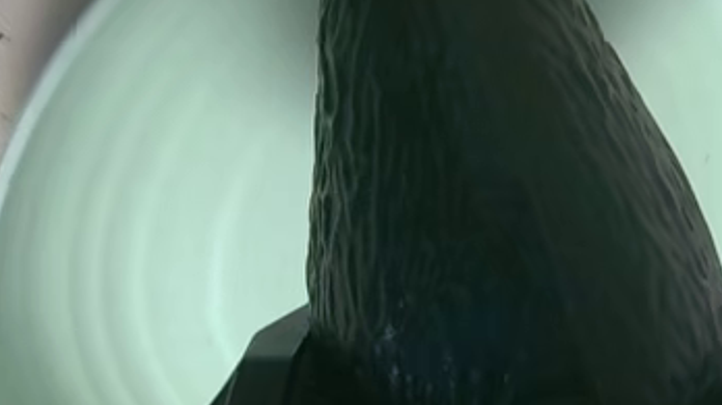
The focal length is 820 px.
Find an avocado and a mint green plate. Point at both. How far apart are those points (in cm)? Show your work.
Avocado: at (523, 316), depth ≈ 8.4 cm
Mint green plate: at (142, 241), depth ≈ 15.7 cm
Gap in the image plane ≈ 6.8 cm
Depth gap = 15.7 − 8.4 = 7.3 cm
Distance = √(gap in the image plane² + depth gap²) = √(6.8² + 7.3²) = 10.0 cm
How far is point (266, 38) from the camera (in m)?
0.14
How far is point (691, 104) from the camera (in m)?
0.18
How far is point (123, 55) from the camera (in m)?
0.13
